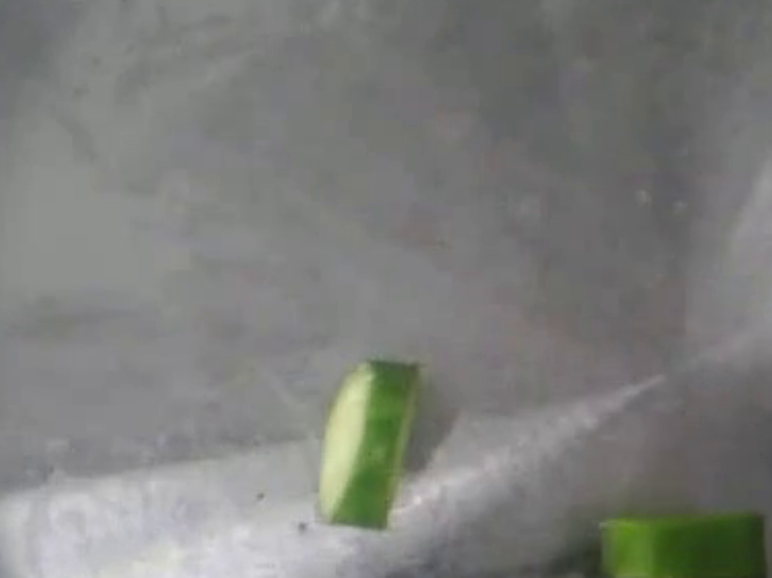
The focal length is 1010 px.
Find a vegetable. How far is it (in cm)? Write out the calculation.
Location: (371, 418)
Opposite edges: (348, 526), (382, 360)
Size in pixels = sqrt((382 - 348)^2 + (526 - 360)^2) = 169 px
Actual size ≈ 2.4 cm
Distance = focal length * actual size / size in pixels = 1010 * 2.4 / 169 = 14.3 cm
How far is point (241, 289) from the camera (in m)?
0.153
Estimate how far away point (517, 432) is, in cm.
16.0
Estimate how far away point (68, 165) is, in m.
0.149
